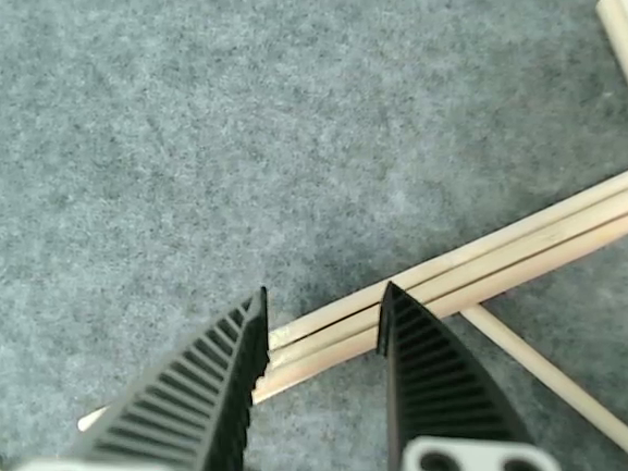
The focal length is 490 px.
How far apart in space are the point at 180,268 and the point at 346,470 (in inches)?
3.23

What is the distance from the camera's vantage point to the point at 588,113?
15.5cm

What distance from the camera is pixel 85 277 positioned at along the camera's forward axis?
162 millimetres

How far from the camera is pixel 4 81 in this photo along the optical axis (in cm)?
17.0

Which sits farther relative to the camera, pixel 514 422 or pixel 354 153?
pixel 354 153

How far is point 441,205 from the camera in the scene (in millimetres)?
155

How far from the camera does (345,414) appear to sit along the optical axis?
15.1cm

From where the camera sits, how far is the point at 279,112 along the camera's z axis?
6.37 inches

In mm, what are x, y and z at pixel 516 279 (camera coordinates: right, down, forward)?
(59, 13, 143)

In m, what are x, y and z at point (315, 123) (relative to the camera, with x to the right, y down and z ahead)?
(0.000, -0.036, 0.161)

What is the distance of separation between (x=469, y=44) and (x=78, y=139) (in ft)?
0.43

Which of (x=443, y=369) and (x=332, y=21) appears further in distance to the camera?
(x=332, y=21)

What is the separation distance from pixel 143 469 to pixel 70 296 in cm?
10.5

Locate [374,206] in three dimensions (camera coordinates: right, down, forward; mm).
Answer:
(19, -9, 157)

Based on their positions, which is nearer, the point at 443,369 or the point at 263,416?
the point at 443,369

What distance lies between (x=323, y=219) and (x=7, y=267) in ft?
0.35

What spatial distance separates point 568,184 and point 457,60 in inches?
2.06

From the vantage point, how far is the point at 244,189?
6.32 inches

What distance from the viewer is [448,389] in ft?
0.31

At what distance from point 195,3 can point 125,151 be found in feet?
0.18

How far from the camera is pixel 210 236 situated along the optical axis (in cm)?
16.0
